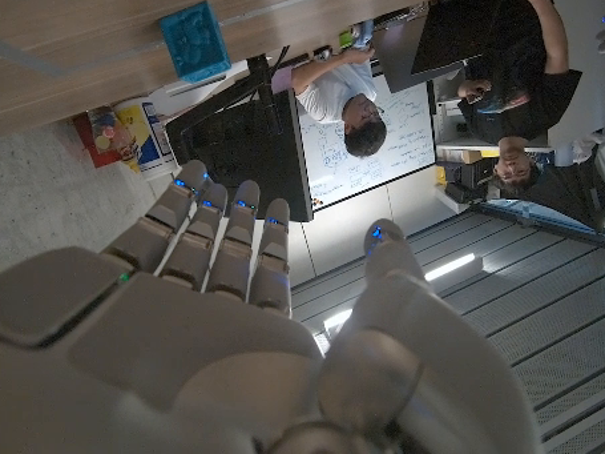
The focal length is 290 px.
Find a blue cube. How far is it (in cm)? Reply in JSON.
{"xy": [196, 40], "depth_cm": 30.7}
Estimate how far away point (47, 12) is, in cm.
22.5
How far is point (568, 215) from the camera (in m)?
2.203
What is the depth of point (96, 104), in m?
0.549
